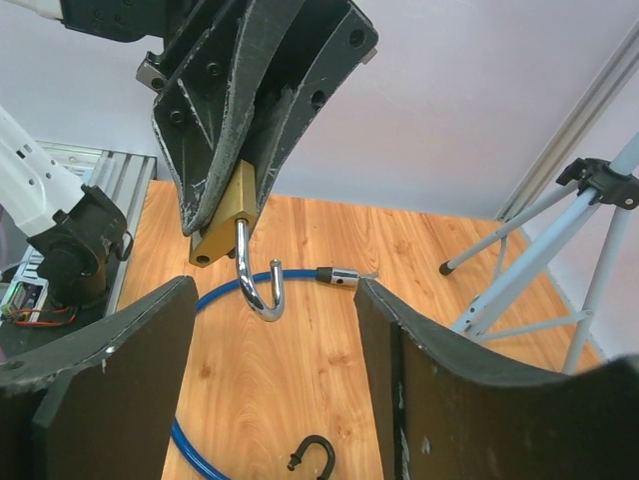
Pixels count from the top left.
<question>does the surface at x=532, y=130 sit closer to the lens than the surface at x=293, y=411 does
Write 1 for yes and 0 for no.</question>
<answer>0</answer>
<question>what depth is the surface at x=294, y=255 at
I need it in inches. Roughly is fine.</question>
<answer>26 inches</answer>
<question>Depth reading at the surface at x=270, y=254 in inches? Roughly is fine.</question>
<answer>26 inches</answer>
<question>So how far away from us is the surface at x=475, y=44 in this picture in inches? Roughly is fine.</question>
<answer>26 inches</answer>
